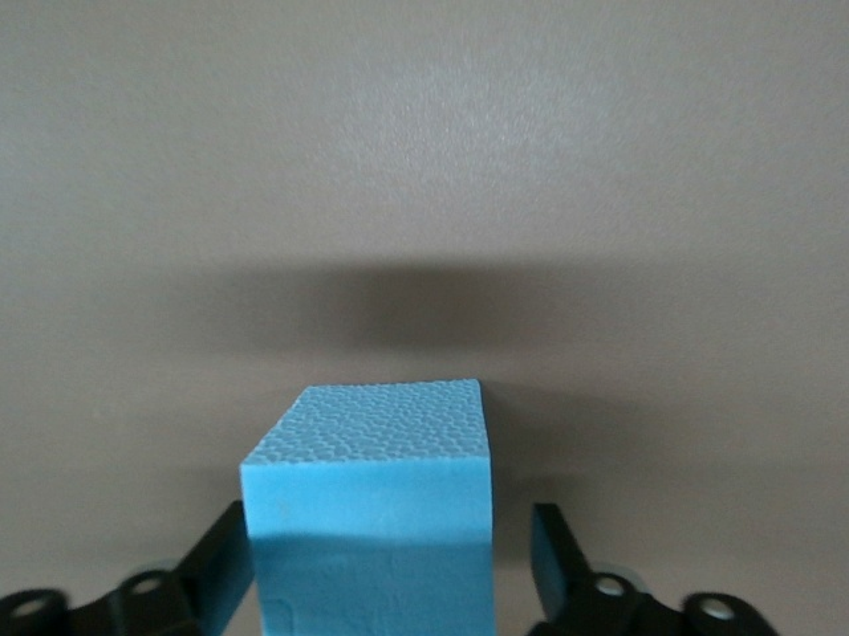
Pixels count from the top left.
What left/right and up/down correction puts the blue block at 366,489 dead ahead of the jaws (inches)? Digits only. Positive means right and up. (-0.1, +1.2)
